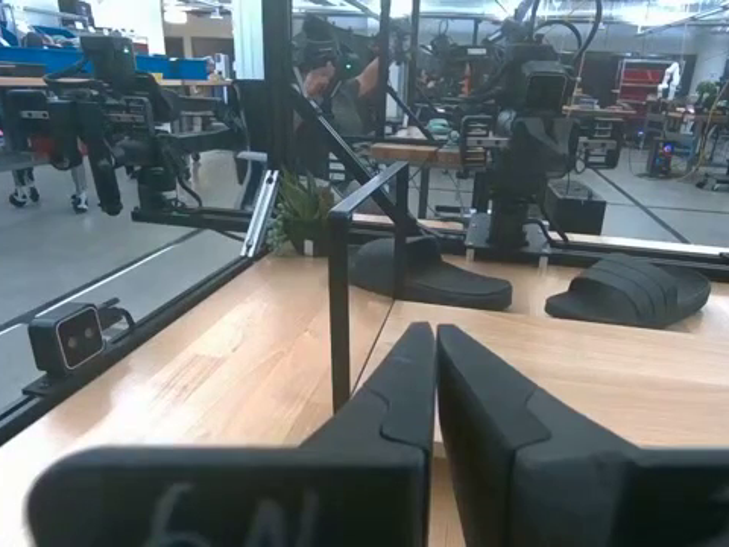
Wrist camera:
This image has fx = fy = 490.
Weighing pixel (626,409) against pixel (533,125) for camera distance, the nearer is pixel (626,409).
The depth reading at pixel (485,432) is 7.1 cm.
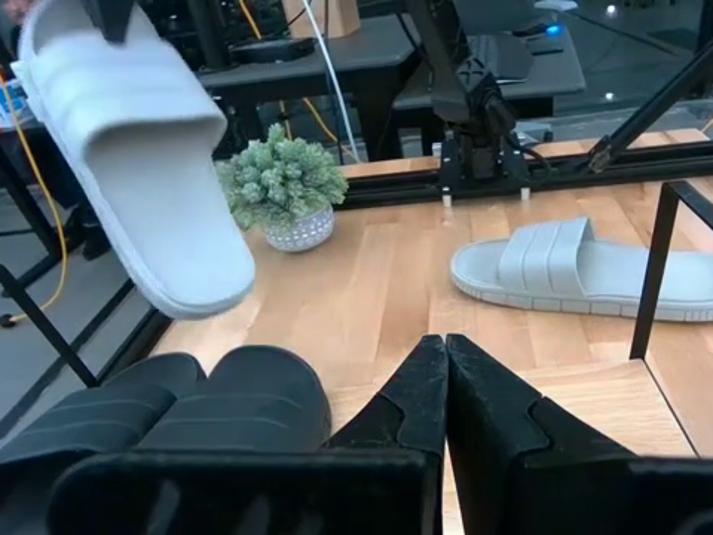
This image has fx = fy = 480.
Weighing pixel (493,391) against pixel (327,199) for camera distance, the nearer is pixel (493,391).
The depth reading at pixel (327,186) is 59.3 cm.
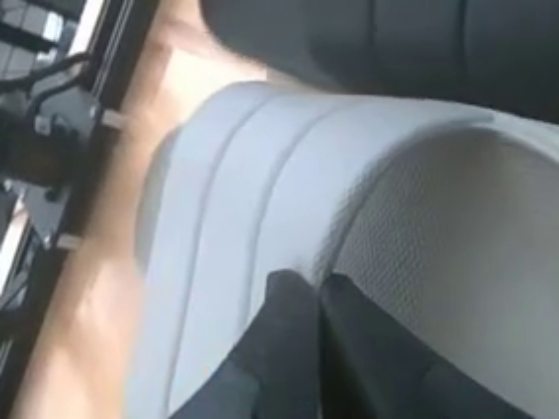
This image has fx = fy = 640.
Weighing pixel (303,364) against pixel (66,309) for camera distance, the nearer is pixel (303,364).
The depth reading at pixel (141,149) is 45.5 cm.
